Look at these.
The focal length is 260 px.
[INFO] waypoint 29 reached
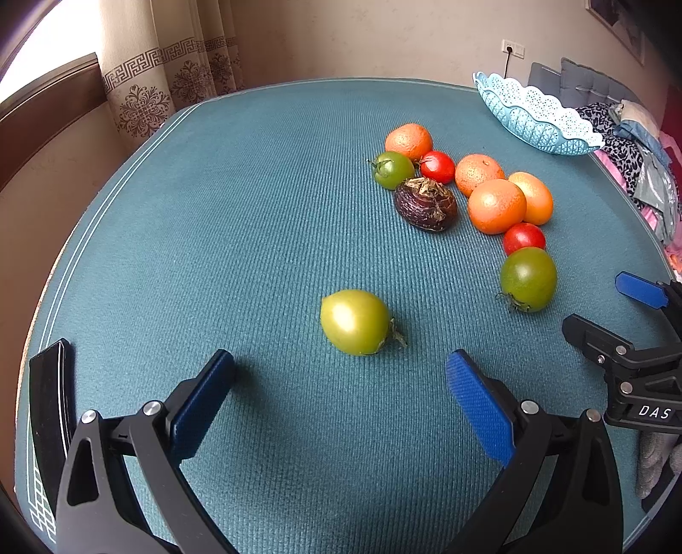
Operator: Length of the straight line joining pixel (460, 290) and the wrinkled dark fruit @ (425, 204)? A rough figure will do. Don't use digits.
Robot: fifty-four millimetres
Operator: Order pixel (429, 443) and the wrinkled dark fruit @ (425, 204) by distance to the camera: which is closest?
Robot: pixel (429, 443)
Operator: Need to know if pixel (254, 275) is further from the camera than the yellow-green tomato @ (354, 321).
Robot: yes
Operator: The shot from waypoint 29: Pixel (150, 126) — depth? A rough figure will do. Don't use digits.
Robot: four hundred ten millimetres
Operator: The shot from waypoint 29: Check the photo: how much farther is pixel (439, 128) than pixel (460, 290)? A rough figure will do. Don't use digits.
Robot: one hundred twenty-one millimetres
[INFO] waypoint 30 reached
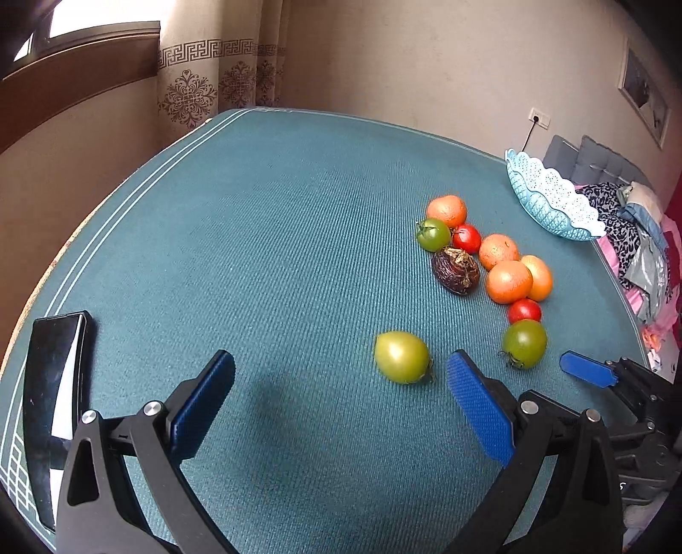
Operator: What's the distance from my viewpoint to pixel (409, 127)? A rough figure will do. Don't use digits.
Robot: one thousand two hundred seventy-six millimetres
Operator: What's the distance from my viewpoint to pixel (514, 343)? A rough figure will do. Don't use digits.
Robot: one hundred forty-three millimetres
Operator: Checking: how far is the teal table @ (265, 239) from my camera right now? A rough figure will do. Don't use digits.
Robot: one hundred ninety-four millimetres
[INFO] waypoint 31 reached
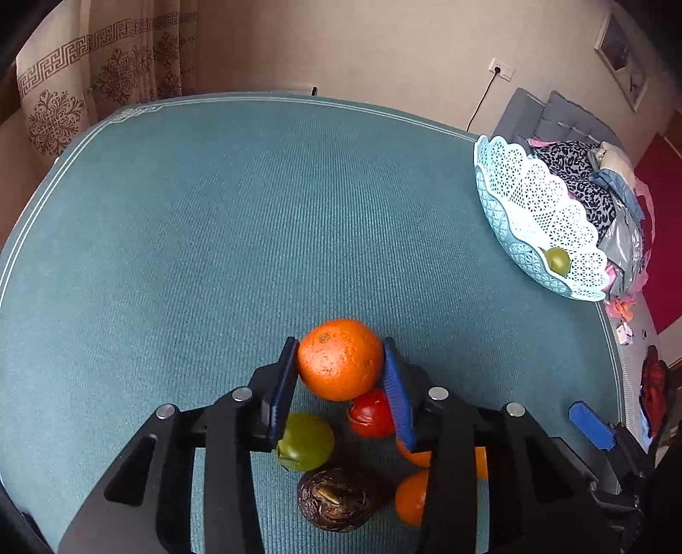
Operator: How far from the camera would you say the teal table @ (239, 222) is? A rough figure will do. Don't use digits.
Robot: one hundred seventy-seven millimetres
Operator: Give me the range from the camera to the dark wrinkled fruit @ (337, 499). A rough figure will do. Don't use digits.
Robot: eighty-four millimetres
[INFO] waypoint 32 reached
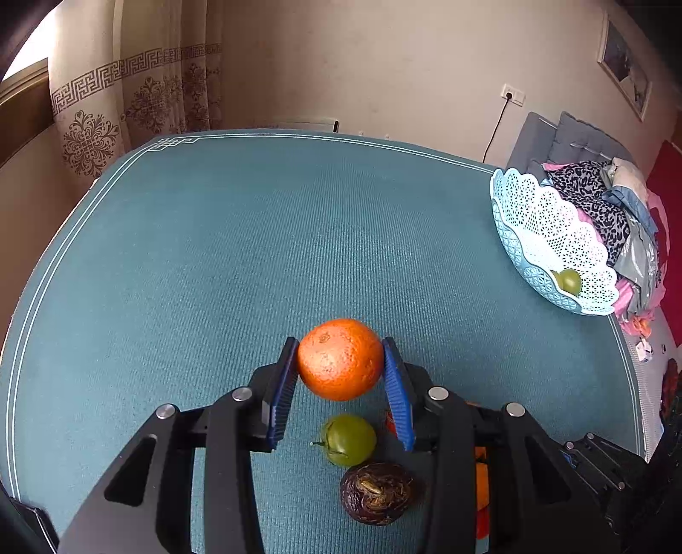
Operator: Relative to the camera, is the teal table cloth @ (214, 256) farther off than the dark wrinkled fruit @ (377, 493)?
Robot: yes
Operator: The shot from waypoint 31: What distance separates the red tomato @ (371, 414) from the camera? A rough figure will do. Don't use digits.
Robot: one hundred nine millimetres
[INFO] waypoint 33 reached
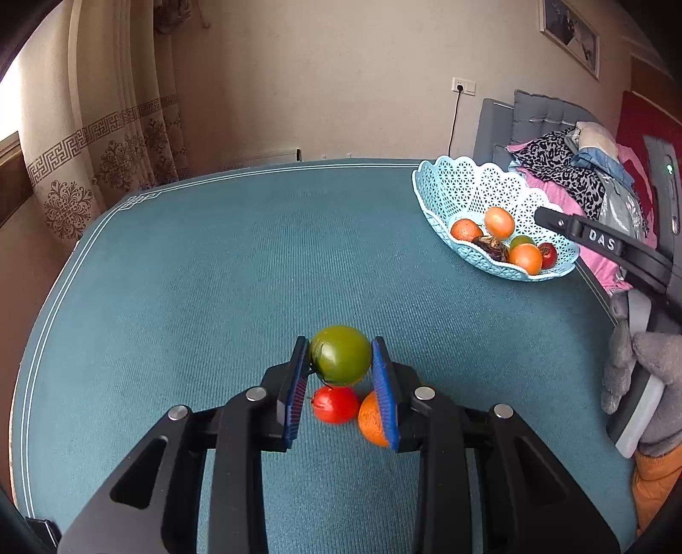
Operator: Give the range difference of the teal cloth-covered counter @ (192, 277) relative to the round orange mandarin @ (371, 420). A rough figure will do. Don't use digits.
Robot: one hundred three millimetres
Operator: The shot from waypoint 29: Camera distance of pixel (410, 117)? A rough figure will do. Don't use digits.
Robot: two hundred seventy-one millimetres
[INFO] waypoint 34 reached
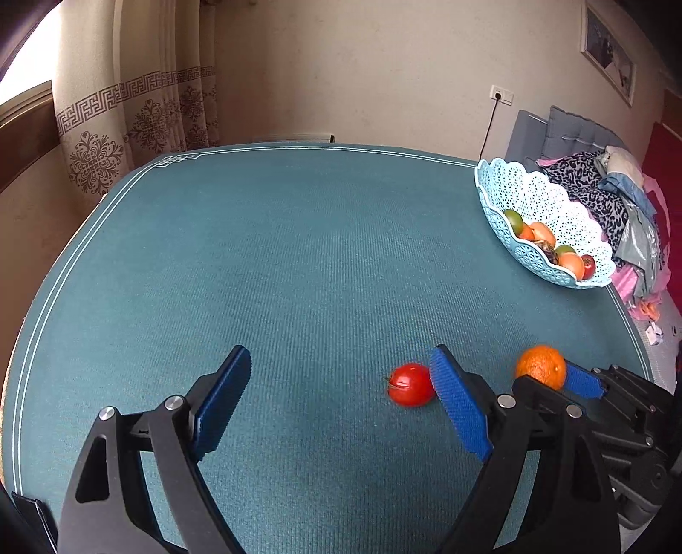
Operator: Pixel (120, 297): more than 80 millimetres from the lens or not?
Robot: yes
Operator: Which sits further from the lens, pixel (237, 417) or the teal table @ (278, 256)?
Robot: the teal table @ (278, 256)
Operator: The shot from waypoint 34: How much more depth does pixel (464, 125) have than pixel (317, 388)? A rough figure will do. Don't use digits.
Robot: one thousand fifty-nine millimetres
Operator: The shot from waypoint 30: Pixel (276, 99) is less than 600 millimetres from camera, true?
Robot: no
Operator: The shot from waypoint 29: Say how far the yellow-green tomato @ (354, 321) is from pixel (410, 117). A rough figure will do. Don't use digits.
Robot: two hundred eighty-nine millimetres
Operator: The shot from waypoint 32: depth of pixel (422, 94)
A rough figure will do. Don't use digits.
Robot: one thousand fifty-five millimetres
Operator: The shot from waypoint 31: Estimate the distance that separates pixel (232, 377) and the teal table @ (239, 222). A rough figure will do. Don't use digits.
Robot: one hundred eight millimetres
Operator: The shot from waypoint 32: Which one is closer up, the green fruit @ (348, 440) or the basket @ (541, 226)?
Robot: the green fruit
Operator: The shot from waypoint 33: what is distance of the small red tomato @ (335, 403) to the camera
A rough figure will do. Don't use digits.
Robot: one hundred forty-one millimetres
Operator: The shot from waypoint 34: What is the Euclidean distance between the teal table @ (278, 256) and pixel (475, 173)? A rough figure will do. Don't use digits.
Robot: two hundred twenty-nine millimetres
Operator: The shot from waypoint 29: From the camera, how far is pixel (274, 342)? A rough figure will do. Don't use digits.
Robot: one hundred eighteen millimetres
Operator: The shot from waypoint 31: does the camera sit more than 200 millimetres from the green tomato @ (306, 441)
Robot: no
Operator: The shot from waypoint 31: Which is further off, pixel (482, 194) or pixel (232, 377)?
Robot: pixel (482, 194)
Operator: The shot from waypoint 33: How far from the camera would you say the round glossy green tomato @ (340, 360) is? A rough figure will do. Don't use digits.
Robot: one hundred ten millimetres
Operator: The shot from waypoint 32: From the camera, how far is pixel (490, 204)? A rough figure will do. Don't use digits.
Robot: three hundred twenty-nine millimetres
